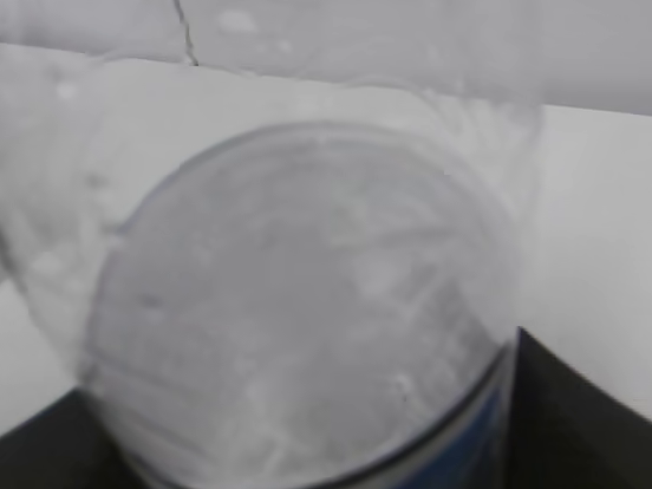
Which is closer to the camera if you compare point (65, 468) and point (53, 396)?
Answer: point (65, 468)
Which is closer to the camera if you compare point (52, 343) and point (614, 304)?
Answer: point (614, 304)
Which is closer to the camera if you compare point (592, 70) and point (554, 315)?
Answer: point (554, 315)
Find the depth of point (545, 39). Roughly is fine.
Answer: 33 centimetres
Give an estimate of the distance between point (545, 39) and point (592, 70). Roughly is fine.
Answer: 3 centimetres
